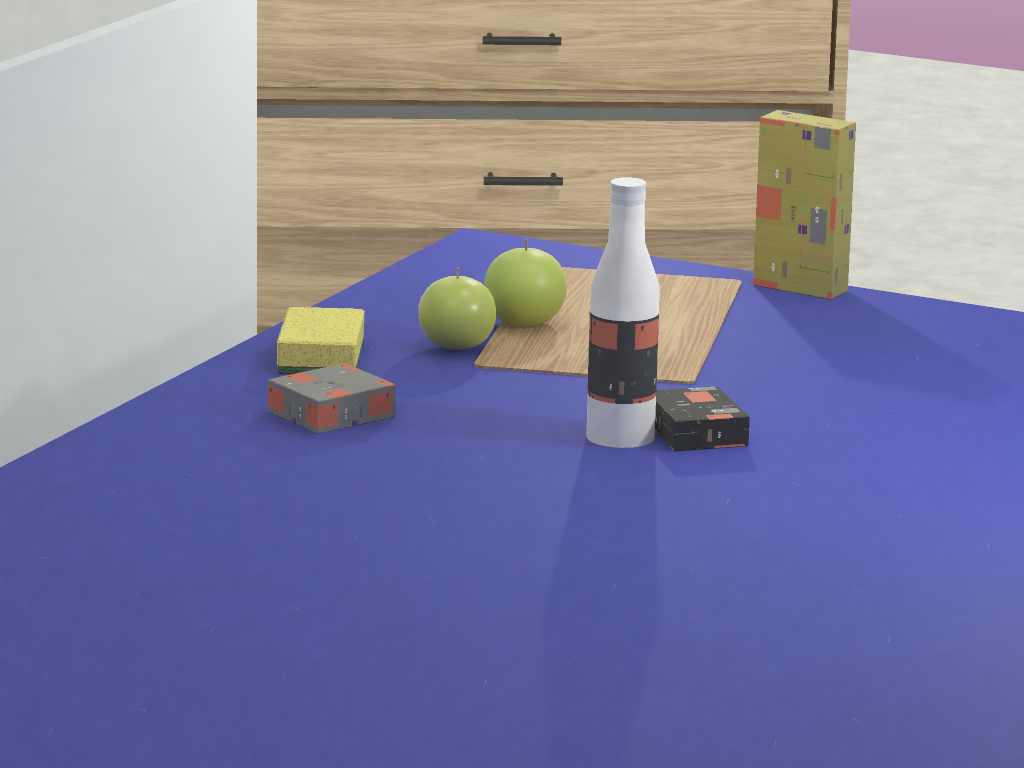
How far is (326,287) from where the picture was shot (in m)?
5.152

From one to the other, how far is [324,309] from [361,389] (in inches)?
9.56

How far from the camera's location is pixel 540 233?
5143 mm

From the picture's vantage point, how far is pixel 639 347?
10.901 ft

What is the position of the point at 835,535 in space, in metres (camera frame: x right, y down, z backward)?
(0.265, 0.124, -3.146)

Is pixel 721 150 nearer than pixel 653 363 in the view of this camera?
No

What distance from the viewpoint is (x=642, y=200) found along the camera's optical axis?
129.99 inches

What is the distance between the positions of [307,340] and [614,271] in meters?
0.353

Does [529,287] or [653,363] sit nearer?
[653,363]

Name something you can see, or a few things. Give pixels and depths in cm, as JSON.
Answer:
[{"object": "box", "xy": [331, 398], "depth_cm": 336.5}, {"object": "sponge", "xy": [319, 338], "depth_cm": 352.8}]

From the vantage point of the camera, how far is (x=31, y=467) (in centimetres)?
326.6

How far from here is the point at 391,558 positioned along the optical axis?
10.082 ft

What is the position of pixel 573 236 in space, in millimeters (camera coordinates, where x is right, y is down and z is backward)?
(82, -197, -5147)

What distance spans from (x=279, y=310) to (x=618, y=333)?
1886 mm

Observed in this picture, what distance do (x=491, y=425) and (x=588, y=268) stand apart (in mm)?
517

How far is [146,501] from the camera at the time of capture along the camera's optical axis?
10.466 feet

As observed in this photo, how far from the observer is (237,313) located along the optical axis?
4136mm

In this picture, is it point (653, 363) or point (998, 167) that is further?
point (998, 167)
